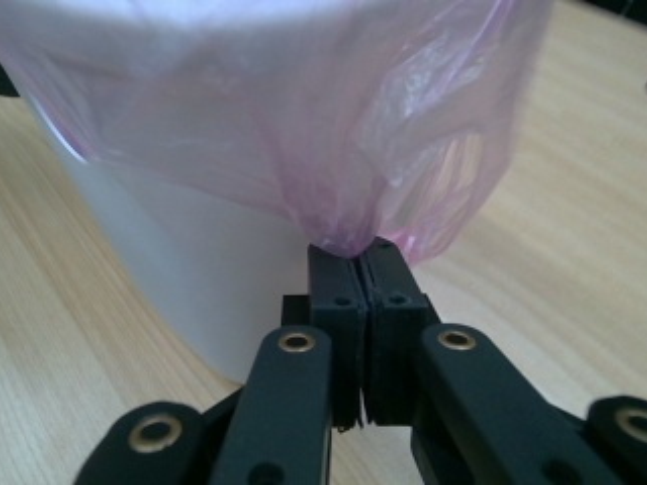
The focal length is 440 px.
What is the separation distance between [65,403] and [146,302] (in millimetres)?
52

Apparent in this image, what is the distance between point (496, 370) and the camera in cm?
6.5

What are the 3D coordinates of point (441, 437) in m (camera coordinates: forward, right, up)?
(0.071, 0.019, -0.031)

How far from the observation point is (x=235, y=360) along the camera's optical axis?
171 mm

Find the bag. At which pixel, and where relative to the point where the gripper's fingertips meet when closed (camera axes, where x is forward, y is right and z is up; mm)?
[344, 237], offset (0, -1, 8)

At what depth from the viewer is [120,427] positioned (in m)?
0.056

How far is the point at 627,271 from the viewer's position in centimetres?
23.5

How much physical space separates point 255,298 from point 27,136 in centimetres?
22.1

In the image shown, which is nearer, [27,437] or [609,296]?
[27,437]

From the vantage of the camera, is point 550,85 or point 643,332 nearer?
point 643,332

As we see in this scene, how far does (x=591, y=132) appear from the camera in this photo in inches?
12.13

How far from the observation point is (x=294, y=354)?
0.069 meters

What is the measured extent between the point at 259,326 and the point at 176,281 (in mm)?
32

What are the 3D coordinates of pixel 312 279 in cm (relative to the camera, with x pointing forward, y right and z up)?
(9.1, -0.2, -0.8)

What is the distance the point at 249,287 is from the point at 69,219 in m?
0.149

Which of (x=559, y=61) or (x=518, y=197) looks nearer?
(x=518, y=197)

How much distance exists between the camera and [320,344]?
72mm

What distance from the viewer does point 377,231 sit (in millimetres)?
124
